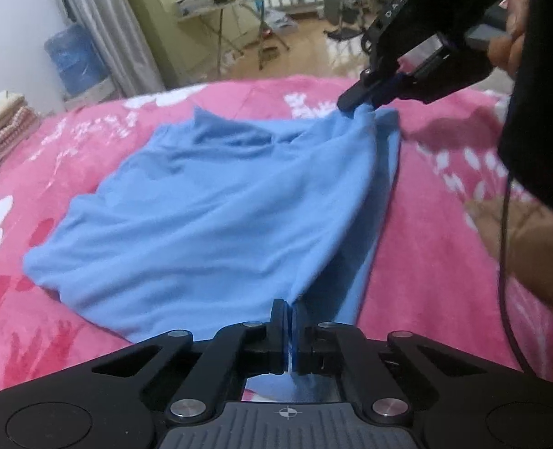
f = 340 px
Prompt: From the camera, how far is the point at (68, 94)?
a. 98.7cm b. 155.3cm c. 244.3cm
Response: b

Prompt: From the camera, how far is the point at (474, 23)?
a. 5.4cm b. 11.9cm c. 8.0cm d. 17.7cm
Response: d

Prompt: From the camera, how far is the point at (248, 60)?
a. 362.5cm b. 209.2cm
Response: b

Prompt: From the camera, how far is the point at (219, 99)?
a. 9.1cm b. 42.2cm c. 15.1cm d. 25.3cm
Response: b

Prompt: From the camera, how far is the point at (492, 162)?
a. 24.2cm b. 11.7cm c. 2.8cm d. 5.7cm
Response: a

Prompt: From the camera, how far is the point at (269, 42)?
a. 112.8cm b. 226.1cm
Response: b

